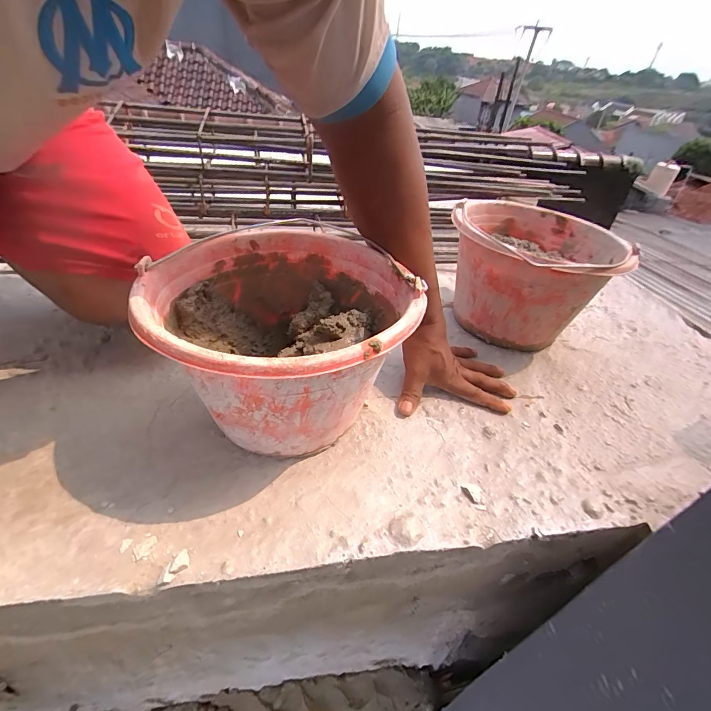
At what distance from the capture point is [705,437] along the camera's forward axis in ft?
1.556

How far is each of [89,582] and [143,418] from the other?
176mm

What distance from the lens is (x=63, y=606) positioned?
277mm

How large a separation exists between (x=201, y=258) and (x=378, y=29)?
0.261 meters

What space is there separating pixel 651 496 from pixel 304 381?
0.380 m

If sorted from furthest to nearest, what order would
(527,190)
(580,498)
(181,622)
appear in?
(527,190) > (580,498) > (181,622)

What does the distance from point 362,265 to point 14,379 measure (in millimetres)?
431

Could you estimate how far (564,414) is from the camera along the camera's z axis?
47.8 centimetres

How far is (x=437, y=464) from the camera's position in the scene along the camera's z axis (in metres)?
0.397

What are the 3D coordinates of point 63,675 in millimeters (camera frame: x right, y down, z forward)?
(-307, 337, 399)

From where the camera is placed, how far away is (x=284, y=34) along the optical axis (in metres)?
0.254

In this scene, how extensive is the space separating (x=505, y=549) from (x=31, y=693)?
53.4 centimetres

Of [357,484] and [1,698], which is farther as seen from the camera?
[1,698]

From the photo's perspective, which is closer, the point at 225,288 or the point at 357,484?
the point at 357,484

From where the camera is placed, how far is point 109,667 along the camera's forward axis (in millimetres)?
412

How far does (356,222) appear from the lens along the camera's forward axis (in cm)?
42.2

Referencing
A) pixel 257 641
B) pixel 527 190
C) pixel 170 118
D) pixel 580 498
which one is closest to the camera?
pixel 580 498

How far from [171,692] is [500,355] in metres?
0.637

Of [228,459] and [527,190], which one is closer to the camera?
[228,459]

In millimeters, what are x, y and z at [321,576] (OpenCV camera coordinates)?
(-29, 186, 318)

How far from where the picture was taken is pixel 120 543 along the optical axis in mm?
309

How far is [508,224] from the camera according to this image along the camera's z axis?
67.7cm

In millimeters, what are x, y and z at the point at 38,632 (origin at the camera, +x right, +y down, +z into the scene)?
(-257, 225, 308)
